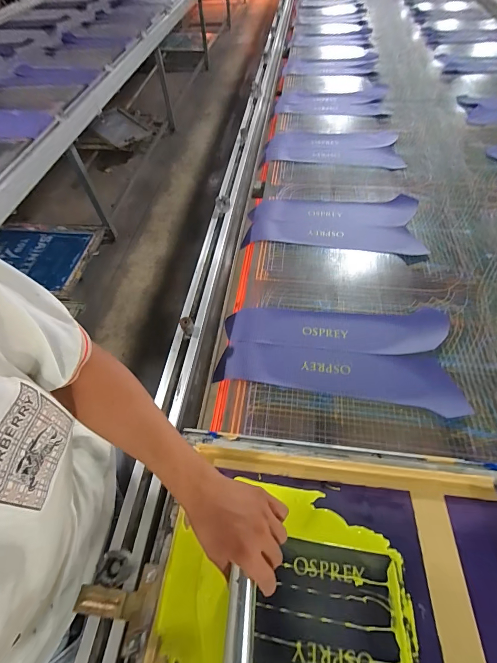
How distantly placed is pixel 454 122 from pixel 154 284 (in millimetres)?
1536

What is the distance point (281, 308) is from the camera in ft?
2.26

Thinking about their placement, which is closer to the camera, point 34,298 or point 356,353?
point 34,298

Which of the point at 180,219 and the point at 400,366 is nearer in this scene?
the point at 400,366

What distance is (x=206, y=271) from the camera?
75.9 centimetres

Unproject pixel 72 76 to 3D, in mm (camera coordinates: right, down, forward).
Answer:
(-935, -1350, 1656)

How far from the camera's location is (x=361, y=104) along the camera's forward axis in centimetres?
124.4

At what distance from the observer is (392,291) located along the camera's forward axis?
2.307ft

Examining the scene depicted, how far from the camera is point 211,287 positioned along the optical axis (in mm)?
744

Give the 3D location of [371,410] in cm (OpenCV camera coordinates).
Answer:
(21.8, 14.0, 55.4)

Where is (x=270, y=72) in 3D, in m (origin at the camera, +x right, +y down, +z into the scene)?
(0.112, -1.294, 1.561)

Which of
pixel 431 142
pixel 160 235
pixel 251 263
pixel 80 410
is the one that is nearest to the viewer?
pixel 80 410

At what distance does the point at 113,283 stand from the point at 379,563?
1.86 metres

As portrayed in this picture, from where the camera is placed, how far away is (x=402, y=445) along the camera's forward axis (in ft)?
1.71

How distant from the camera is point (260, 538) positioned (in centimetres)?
32.6

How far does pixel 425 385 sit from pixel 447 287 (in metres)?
0.27

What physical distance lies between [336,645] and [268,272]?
64.3 centimetres

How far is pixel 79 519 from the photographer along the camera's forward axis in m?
0.42

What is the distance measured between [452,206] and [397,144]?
35.3cm

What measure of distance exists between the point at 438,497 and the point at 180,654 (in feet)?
1.32

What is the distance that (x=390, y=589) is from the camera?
40.2 centimetres

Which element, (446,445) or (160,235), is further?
(160,235)

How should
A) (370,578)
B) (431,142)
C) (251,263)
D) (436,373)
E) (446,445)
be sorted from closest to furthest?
1. (370,578)
2. (446,445)
3. (436,373)
4. (251,263)
5. (431,142)
